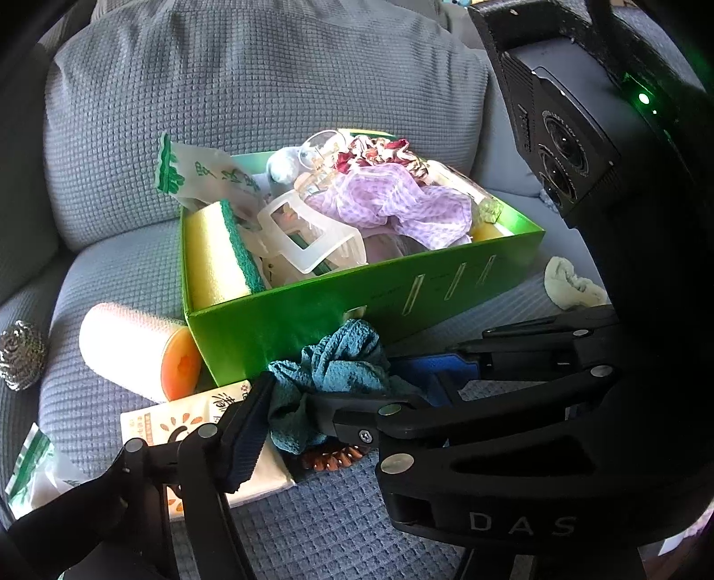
Depth reading at the tissue packet at (260,476) (cm)? Round it. Reply in plain English.
The depth of the tissue packet at (260,476) is 9 centimetres.
Find the depth of the green box at (357,308). [cm] Round it. Reply in plain English.
Along the camera's viewing axis, the green box at (357,308) is 13 centimetres out.
Depth check: which is nearer the camera, the spot at (305,133) or the brown hair clip at (333,457)? Reply in plain English.
Comparing the spot at (305,133) and the brown hair clip at (333,457), the smaller distance from the camera belongs to the brown hair clip at (333,457).
Depth estimate for the teal cloth at (330,366), please. [cm] Round it. Reply in plain English.
By my estimate, the teal cloth at (330,366) is 11 centimetres from the camera.
How much distance lies between the brown hair clip at (333,457) and the tissue packet at (260,476), point to point (cm)? Round it. Reply in plain English.
The distance of the brown hair clip at (333,457) from the tissue packet at (260,476) is about 4 centimetres.
